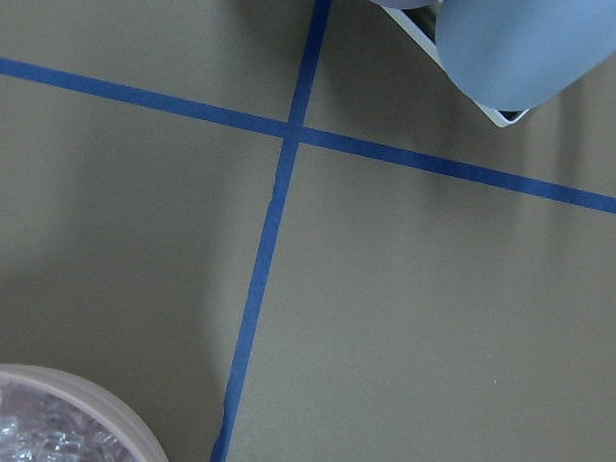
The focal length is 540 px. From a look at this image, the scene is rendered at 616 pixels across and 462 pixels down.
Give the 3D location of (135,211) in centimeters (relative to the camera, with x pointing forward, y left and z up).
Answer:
(34.3, 11.0, 1.2)

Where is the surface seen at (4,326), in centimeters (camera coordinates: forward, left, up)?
(34.2, 19.6, -6.1)

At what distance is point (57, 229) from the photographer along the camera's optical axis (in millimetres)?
342

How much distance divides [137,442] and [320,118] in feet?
0.71

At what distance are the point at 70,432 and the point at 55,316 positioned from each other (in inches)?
2.92

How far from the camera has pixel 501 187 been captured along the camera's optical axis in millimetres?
352

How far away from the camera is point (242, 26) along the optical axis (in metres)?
0.34

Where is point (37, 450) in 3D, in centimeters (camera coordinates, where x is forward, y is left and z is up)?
(30.9, 15.7, -12.8)

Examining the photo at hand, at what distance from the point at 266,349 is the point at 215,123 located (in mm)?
150

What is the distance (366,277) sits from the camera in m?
0.35

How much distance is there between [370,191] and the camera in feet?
1.15

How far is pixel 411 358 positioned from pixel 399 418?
4.0cm

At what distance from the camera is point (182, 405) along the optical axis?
0.35m

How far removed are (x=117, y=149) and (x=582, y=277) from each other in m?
0.31

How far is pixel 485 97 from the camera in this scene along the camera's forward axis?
279mm

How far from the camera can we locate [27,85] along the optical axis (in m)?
0.34

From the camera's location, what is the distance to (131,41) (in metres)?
0.34

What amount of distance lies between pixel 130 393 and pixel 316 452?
128 millimetres
